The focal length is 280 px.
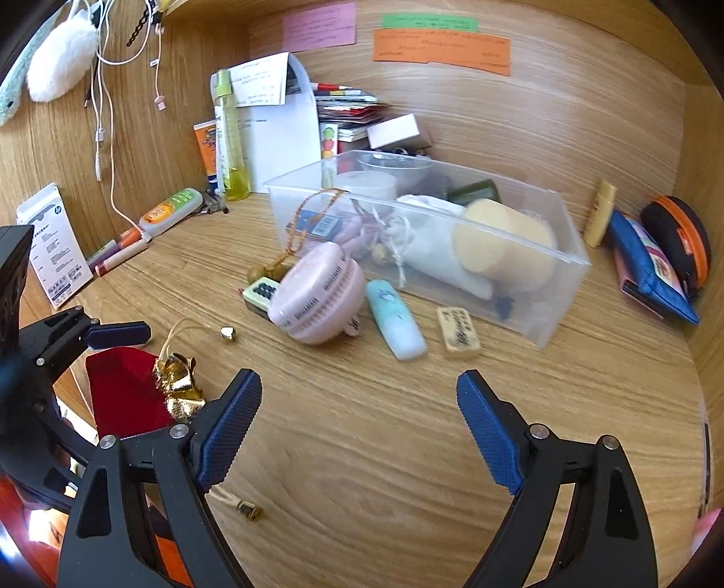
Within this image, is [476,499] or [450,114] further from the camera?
[450,114]

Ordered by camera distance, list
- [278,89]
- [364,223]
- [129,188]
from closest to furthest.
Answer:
[364,223]
[278,89]
[129,188]

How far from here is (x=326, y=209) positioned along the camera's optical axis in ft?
0.671

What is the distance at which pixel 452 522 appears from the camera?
0.095m

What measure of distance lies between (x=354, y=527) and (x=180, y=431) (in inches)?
3.46

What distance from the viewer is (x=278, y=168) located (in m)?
0.376

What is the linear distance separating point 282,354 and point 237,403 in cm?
9.1

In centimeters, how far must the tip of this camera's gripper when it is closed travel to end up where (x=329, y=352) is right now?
5.2

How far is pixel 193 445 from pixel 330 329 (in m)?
0.102

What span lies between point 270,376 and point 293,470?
62 millimetres

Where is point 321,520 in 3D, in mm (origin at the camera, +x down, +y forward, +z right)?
(101, 98, -17)

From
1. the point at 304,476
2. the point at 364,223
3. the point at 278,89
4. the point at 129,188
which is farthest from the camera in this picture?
the point at 129,188

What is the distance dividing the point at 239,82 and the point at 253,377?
39.7 cm

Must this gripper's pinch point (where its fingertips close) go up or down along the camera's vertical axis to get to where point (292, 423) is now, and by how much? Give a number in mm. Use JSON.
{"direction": "down", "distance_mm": 30}

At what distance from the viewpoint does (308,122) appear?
0.308 metres

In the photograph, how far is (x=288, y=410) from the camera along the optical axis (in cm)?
14.4

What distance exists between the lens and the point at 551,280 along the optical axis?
0.469ft

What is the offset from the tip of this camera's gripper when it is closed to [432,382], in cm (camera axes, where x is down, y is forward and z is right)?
(1.3, 2.9, 4.4)

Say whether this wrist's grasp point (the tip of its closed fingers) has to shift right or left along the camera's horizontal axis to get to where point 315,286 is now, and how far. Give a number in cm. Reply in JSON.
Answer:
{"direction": "left", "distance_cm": 2.2}

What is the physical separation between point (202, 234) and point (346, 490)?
0.326 m

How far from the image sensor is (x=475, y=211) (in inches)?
7.10

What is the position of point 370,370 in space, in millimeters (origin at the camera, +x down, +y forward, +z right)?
(42, 166, 8)

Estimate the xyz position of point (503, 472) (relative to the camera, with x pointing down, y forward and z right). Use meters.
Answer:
(0.049, 0.061, 0.042)

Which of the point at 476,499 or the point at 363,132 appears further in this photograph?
the point at 363,132

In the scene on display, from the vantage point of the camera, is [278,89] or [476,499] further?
[278,89]

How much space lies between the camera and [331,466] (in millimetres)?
121

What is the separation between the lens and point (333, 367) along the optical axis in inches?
6.61
